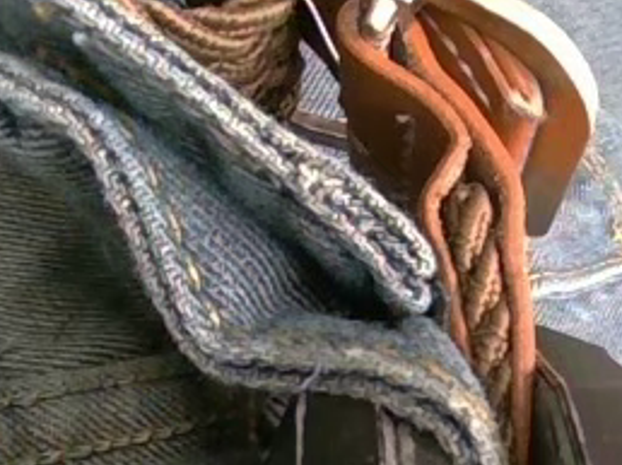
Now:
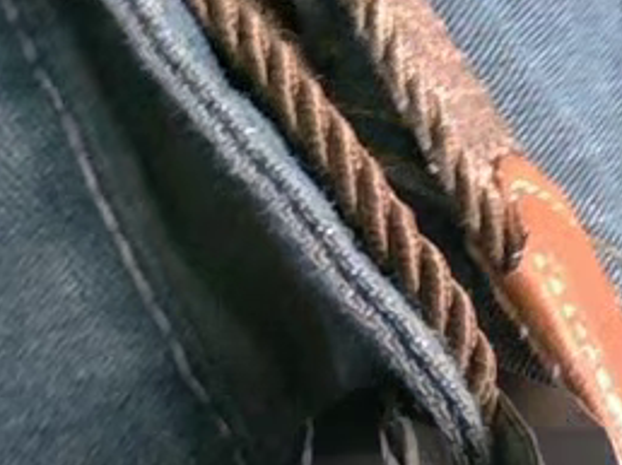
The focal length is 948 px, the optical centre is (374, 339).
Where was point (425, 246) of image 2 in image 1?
moved
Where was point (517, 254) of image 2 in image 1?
moved
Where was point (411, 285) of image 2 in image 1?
moved
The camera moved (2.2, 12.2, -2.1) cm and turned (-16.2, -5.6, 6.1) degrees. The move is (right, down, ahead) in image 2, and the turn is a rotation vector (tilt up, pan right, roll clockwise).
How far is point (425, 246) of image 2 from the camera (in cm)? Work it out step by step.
Match in image 1: it moved, so can't triangulate
Estimated depth ≈ 8.5 cm
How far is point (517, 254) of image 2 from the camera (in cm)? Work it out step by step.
Match in image 1: it moved, so can't triangulate
Estimated depth ≈ 9.3 cm
